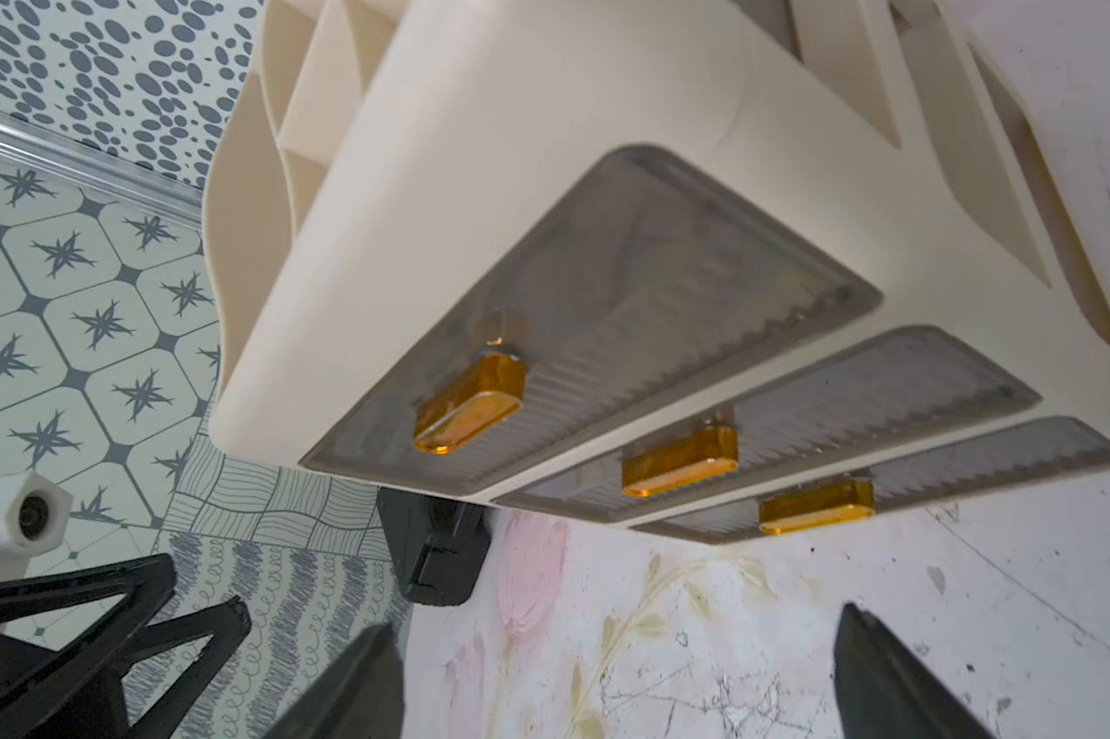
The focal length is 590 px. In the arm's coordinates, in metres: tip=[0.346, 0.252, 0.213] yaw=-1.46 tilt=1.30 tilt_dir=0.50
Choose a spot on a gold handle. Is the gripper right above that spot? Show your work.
Gold handle: at (478, 400)
Going straight down, the gripper lands at: (1105, 724)
Gap right in the image: about -0.031 m
Gap up in the image: about 0.052 m
Image right, in the arm's axes = (cos(yaw), sin(yaw)) = (cos(-1.46), sin(-1.46)) = (0.111, -0.994)
Image up, in the arm's axes = (-sin(yaw), cos(yaw)) = (0.994, 0.111)
Move = gap right * image right + gap up * image up = -0.031 * (0.111, -0.994) + 0.052 * (0.994, 0.111) = (0.048, 0.037) m
Goal = tip + move = (0.346, 0.252) + (0.048, 0.037) = (0.394, 0.289) m
Distance to move = sqrt(0.048^2 + 0.037^2) = 0.061 m
Lined up (within 0.02 m)? 0.061 >= 0.02, so no
